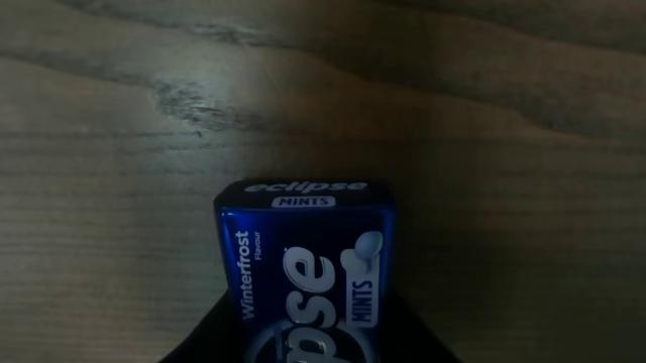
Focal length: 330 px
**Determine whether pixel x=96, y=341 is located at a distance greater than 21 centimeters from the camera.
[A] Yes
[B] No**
B

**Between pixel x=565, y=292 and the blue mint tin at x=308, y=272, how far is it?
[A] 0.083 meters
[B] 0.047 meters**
A

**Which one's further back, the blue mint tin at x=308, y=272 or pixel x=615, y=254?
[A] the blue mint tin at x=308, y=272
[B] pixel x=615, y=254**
B

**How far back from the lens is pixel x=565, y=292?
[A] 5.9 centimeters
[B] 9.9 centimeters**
B

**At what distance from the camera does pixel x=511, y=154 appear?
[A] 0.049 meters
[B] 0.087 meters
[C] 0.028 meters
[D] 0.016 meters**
B

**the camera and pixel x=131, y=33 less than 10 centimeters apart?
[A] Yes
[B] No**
A

